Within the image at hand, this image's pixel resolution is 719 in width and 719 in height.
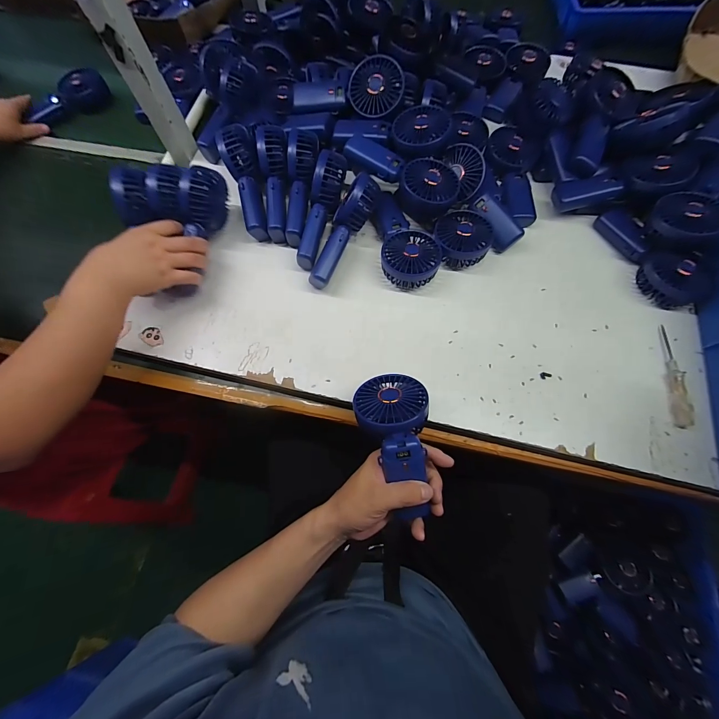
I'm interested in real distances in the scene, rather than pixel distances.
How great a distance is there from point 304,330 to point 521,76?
67.1 centimetres

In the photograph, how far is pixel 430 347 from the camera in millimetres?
470

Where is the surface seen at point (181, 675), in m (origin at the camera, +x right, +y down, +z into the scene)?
(-0.135, 0.241, 0.249)

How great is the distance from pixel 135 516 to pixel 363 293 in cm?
95.2

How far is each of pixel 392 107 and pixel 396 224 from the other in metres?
0.189

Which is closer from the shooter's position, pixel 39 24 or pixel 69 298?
pixel 69 298

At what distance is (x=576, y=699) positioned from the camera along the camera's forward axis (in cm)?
62.1

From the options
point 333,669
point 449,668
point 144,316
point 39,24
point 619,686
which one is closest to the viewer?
point 333,669

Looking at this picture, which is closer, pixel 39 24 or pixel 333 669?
pixel 333 669

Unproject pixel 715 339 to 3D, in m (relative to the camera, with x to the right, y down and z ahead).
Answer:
(0.487, -0.028, 0.448)

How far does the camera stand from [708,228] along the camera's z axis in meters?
0.447

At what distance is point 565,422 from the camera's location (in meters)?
0.432

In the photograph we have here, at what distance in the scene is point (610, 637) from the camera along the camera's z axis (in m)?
0.648

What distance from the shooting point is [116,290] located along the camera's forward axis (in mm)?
396

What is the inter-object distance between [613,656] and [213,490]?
1.100m

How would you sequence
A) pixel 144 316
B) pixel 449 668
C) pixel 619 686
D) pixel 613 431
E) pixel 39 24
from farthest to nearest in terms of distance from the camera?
pixel 39 24, pixel 619 686, pixel 144 316, pixel 613 431, pixel 449 668

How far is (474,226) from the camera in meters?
0.486

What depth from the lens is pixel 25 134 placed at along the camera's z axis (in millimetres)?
654

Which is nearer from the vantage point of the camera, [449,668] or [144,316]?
[449,668]

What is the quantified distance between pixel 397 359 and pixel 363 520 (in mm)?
219

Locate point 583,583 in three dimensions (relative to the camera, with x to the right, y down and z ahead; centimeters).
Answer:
(45.9, 45.8, 66.9)

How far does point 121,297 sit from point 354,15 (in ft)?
2.273

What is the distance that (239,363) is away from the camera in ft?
1.519
